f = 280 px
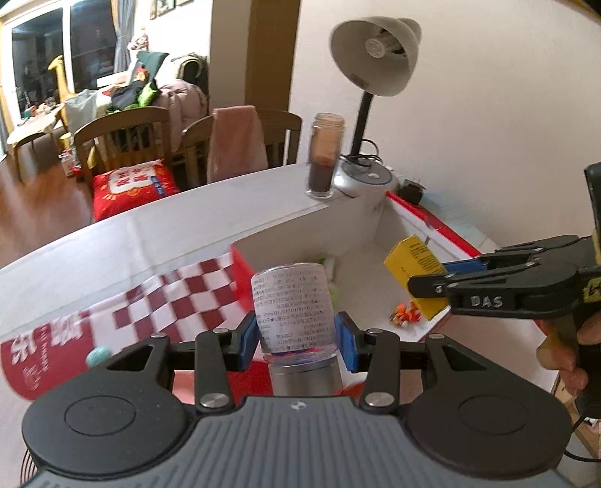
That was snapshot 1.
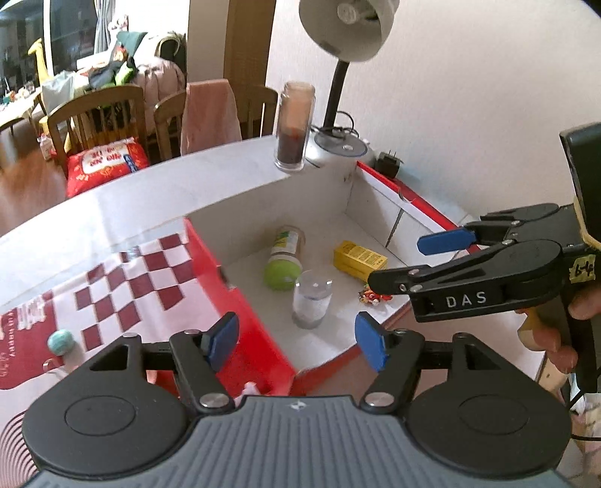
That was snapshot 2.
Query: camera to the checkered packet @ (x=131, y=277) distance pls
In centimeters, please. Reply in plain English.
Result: The camera sees the checkered packet @ (x=131, y=277) at a depth of 32.7 centimetres.
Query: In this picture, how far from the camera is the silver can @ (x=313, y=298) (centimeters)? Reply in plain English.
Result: The silver can @ (x=313, y=298) sits 28.0 centimetres from the camera.
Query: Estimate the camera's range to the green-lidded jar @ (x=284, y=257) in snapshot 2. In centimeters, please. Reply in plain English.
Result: The camera depth at the green-lidded jar @ (x=284, y=257) in snapshot 2 is 34.0 centimetres.
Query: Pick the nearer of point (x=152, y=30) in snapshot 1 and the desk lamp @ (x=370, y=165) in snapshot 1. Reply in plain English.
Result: Measured from the camera, the closer of point (x=152, y=30) in snapshot 1 and the desk lamp @ (x=370, y=165) in snapshot 1 is the desk lamp @ (x=370, y=165) in snapshot 1.
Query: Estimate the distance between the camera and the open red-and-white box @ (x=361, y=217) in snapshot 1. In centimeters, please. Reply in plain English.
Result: The camera's distance to the open red-and-white box @ (x=361, y=217) in snapshot 1 comes out to 44.3 centimetres.
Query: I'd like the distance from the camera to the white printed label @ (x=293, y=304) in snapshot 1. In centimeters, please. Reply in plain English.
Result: Measured from the camera, the white printed label @ (x=293, y=304) in snapshot 1 is 12.8 centimetres away.
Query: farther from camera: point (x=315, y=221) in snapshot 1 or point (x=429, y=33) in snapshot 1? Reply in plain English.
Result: Of point (x=315, y=221) in snapshot 1 and point (x=429, y=33) in snapshot 1, the one sitting further away is point (x=429, y=33) in snapshot 1.
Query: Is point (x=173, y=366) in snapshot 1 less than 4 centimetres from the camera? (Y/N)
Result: N
